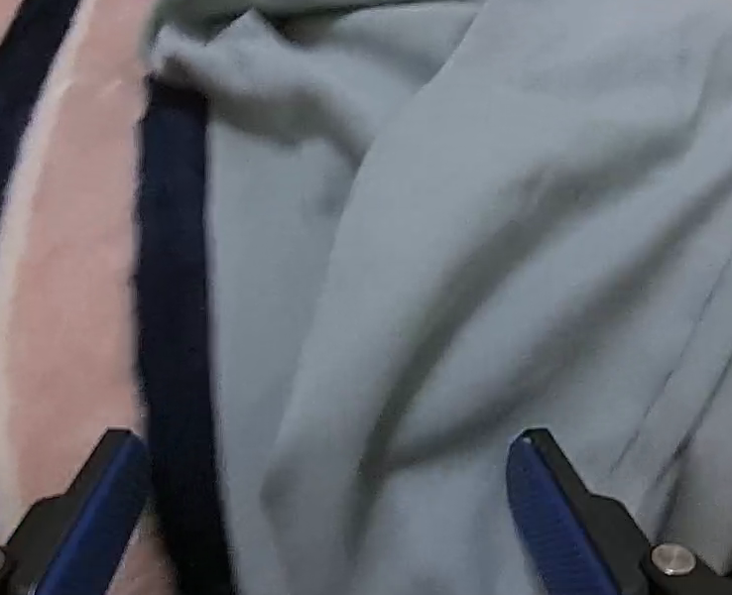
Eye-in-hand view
[request] Give me the range from the camera to the light blue garment at (x=529, y=163).
[reply] 14.4 centimeters
[request] How far is the striped blanket at (x=6, y=163) from where the picture was taken?
[reply] 16.4 centimeters
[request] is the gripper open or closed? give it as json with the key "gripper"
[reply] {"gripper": "open"}
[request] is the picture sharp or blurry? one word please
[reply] blurry
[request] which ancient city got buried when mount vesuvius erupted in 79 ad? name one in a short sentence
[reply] pompeii was buried by the eruption of mount vesuvius in 79 ad.
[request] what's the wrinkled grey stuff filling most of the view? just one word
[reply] fabric
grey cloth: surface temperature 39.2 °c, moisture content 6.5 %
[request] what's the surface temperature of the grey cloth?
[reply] the grey cloth's surface temperature is 39.2 °c.
